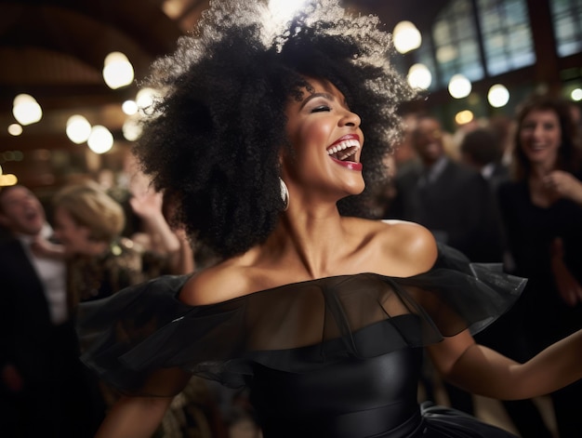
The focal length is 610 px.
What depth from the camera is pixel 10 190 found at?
11.8 feet

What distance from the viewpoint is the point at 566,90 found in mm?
7695

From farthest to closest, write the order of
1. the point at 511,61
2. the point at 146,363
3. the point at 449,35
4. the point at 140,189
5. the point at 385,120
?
the point at 449,35, the point at 511,61, the point at 140,189, the point at 385,120, the point at 146,363

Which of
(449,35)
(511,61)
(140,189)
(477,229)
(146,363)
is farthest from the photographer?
(449,35)

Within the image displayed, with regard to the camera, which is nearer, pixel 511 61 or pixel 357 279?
pixel 357 279

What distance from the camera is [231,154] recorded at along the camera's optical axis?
1.42 meters

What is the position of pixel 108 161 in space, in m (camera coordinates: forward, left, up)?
(13.67, 4.11, 1.30)

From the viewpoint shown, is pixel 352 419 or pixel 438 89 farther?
pixel 438 89

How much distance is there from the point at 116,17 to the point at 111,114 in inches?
109

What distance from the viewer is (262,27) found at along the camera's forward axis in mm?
1432

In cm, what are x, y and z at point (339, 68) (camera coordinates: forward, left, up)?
(145, -12, 36)

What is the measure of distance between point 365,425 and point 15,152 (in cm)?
1300

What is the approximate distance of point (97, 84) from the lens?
1314cm

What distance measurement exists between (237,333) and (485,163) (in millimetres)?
3328

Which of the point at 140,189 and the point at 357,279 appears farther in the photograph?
the point at 140,189

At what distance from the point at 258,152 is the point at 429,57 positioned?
13.5m

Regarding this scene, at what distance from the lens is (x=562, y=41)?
803 centimetres

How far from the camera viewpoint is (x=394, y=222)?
5.04 feet

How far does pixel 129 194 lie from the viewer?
397 cm

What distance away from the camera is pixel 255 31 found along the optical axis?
4.63 feet

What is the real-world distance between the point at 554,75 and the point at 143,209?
6944 millimetres

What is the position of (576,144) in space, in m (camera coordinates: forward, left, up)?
(2.71, -1.28, 0.33)

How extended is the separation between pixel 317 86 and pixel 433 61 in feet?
43.6
